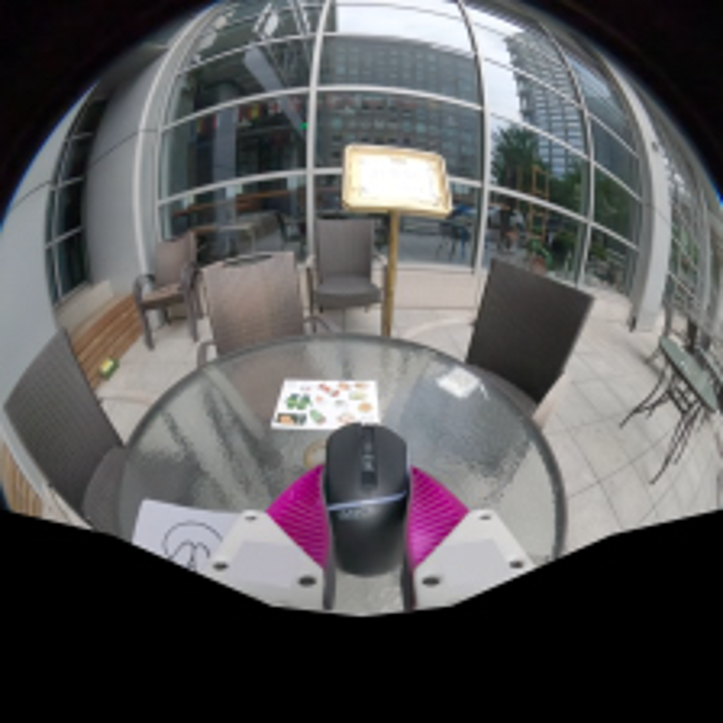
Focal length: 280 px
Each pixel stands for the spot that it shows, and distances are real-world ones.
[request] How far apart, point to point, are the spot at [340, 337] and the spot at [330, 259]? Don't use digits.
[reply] six feet
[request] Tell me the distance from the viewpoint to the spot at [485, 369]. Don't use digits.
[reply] four feet
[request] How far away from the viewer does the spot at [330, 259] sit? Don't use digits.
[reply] eight feet
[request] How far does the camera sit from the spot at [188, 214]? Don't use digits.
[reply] eight feet
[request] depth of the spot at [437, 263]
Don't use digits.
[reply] ten feet
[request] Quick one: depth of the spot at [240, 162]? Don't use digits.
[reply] seven feet
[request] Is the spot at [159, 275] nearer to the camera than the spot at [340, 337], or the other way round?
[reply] the spot at [340, 337]
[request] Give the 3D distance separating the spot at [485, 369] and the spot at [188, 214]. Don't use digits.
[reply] eleven feet
